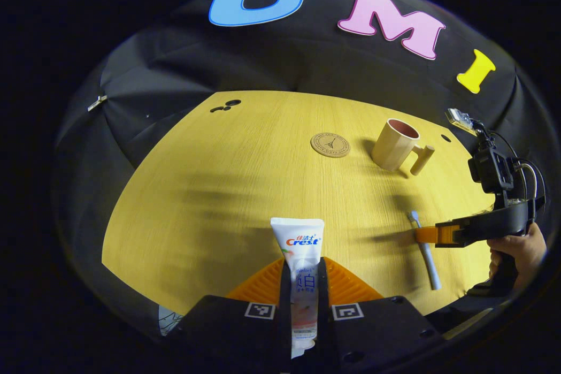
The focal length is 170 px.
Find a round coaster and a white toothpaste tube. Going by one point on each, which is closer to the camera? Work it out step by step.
Round coaster: pixel (329, 144), depth ~ 37.1 cm
White toothpaste tube: pixel (298, 233), depth ~ 11.2 cm
Comparison: 11.2 < 37.1
Closer to the camera: white toothpaste tube
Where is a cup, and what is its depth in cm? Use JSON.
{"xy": [398, 139], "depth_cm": 27.5}
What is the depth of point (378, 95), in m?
0.53
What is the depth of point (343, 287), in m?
0.09
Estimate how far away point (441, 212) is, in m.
0.29
